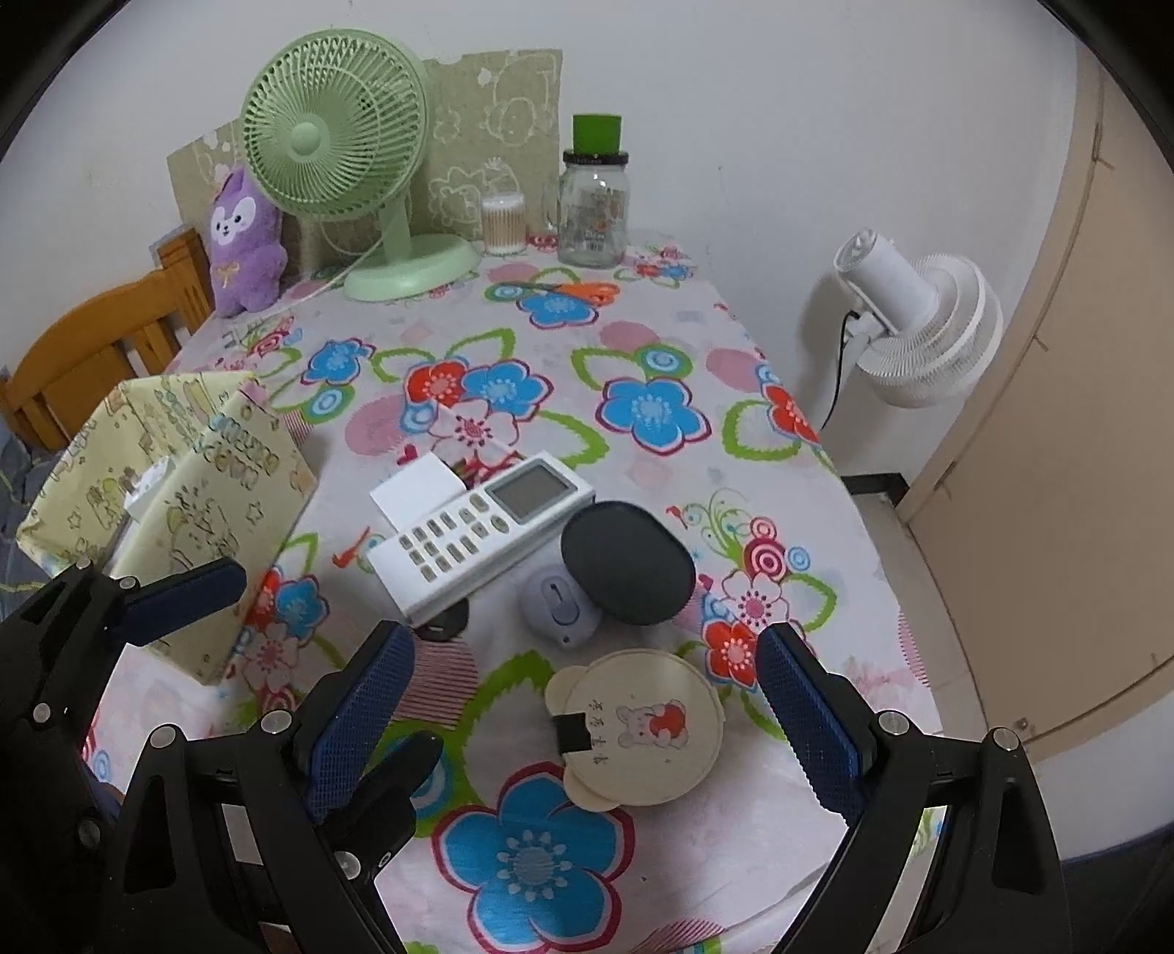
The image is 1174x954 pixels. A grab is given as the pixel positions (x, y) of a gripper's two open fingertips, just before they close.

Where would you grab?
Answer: [[542, 776], [700, 664]]

